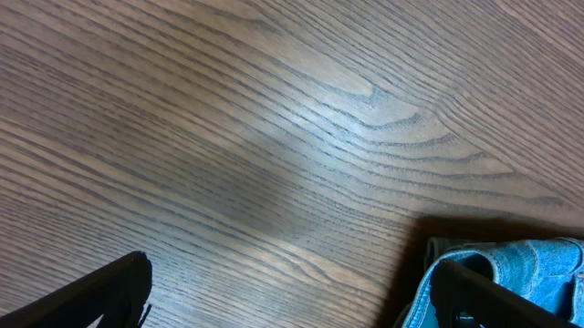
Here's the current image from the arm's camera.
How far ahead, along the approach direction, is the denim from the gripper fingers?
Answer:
Roughly 7.8 cm
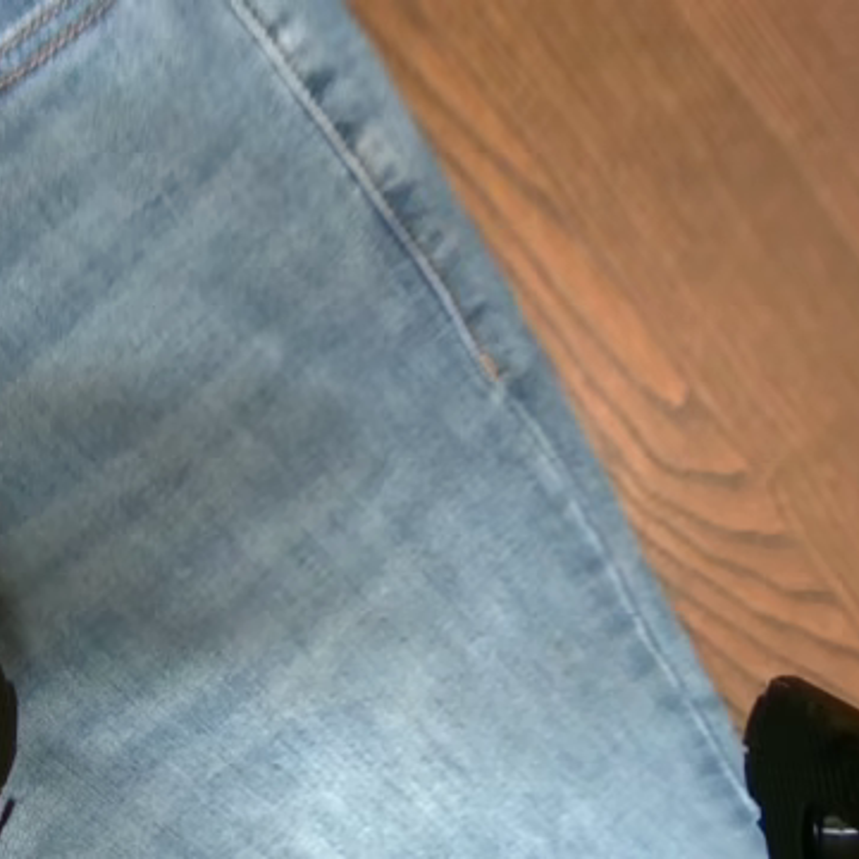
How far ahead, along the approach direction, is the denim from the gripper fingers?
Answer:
Roughly 11.0 cm
